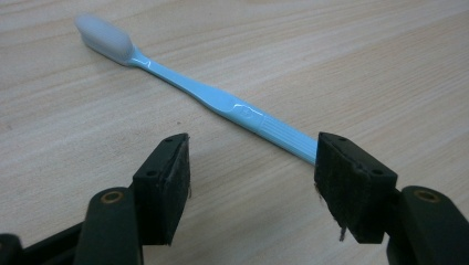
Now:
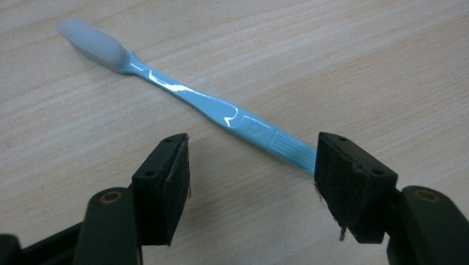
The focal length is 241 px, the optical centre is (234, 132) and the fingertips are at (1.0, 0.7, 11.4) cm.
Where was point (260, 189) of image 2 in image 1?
[253, 171]
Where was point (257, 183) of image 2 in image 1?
[250, 165]
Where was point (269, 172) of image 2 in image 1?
[261, 155]
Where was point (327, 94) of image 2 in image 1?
[307, 88]
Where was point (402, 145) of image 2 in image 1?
[373, 132]
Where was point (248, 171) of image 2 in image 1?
[241, 154]
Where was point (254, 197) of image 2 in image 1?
[248, 178]
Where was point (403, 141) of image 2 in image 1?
[374, 130]
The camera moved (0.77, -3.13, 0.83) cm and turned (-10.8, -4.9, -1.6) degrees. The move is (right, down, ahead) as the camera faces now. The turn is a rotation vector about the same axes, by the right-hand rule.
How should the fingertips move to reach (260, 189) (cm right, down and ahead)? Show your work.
In image 1: (253, 171)
Lens distortion: small
Without the rotation = (253, 171) rotated by (10.8, 4.9, 1.6) degrees = (273, 126)
Parallax in y = 126 - 189 = -63 px
Pixels from centre = 126 - 132 = -6 px
Depth = (focal length * move down - pixels from centre * move ahead) / parallax = (241 * (-3.13) - (-6) * 0.83) / (-63) = (-754.33 - (-4.98)) / (-63) = -749.35 / (-63) = 11.9 cm
Right of the camera = (x - centre x) * depth / focal length = (260 - 234) * 11.9 / 241 = 1.3 cm
Down from the camera = (y - centre y) * depth / focal length = (189 - 132) * 11.9 / 241 = 2.8 cm
Offset = (right, down, depth) - fingertips = (1.3, 2.8, 11.9) - (1.0, 0.7, 11.4) = (0.3, 2.1, 0.5) cm
Is that point where the fingertips would close? no
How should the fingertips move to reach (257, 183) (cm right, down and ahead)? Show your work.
In image 1: (250, 165)
Lens distortion: small
Without the rotation = (250, 165) rotated by (10.8, 4.9, 1.6) degrees = (270, 120)
Parallax in y = 120 - 183 = -63 px
Pixels from centre = 120 - 132 = -12 px
Depth = (focal length * move down - pixels from centre * move ahead) / parallax = (241 * (-3.13) - (-12) * 0.83) / (-63) = (-754.33 - (-9.96)) / (-63) = -744.37 / (-63) = 11.8 cm
Right of the camera = (x - centre x) * depth / focal length = (257 - 234) * 11.8 / 241 = 1.1 cm
Down from the camera = (y - centre y) * depth / focal length = (183 - 132) * 11.8 / 241 = 2.5 cm
Offset = (right, down, depth) - fingertips = (1.1, 2.5, 11.8) - (1.0, 0.7, 11.4) = (0.1, 1.8, 0.4) cm
Is that point where the fingertips would close? no
